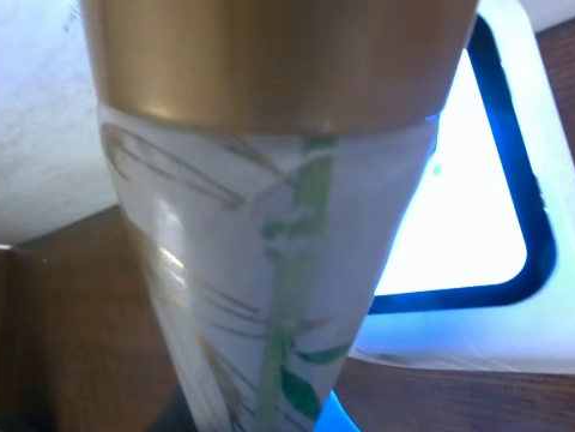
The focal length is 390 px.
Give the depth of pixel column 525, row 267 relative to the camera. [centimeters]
The camera is 10.4 cm from pixel column 525, row 267.

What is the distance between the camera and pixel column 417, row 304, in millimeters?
I'd estimate 120 mm.

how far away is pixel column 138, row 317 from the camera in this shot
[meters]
About 0.347 m from the camera.

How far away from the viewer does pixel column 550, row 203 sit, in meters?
Depth: 0.104 m.

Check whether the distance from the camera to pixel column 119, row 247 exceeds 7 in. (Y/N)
Y

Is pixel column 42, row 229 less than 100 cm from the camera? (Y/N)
Y

